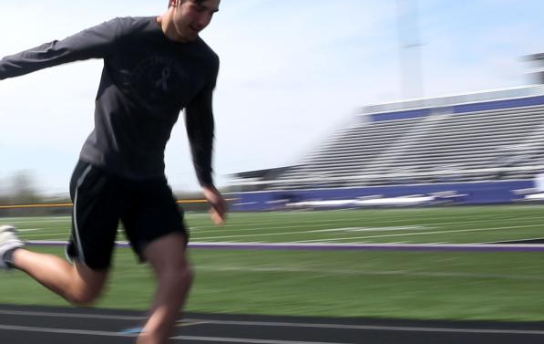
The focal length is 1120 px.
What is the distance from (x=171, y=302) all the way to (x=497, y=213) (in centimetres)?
2639

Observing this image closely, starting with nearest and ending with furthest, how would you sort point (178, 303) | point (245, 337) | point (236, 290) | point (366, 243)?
point (178, 303), point (245, 337), point (236, 290), point (366, 243)

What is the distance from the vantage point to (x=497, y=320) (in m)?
8.19

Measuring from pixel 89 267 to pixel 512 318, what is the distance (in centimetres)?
438

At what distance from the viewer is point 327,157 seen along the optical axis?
5688cm

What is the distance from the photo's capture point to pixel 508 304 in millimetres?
9195

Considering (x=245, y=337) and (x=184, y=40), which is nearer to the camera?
(x=184, y=40)

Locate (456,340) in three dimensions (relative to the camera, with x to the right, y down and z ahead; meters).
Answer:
(1.16, 1.06, 7.08)

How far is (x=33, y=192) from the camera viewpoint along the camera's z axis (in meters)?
47.9

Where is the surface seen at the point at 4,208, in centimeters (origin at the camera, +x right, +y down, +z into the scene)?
(-1110, 151, 4625)

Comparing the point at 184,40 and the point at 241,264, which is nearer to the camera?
the point at 184,40

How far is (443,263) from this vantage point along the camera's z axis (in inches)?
534

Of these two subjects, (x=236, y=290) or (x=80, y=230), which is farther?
(x=236, y=290)

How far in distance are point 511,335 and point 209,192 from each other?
312 centimetres

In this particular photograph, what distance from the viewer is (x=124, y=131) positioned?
4612 millimetres

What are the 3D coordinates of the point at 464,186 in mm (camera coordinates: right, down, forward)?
(7133, 535, 41597)

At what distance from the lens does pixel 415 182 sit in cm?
4737

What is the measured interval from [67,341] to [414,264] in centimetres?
687

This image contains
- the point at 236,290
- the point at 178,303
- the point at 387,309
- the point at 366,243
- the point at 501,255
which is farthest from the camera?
the point at 366,243

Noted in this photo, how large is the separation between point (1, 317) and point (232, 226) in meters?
19.1

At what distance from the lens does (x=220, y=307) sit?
9.77 meters

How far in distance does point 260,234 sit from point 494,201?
18.6 meters

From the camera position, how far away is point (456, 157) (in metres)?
50.8
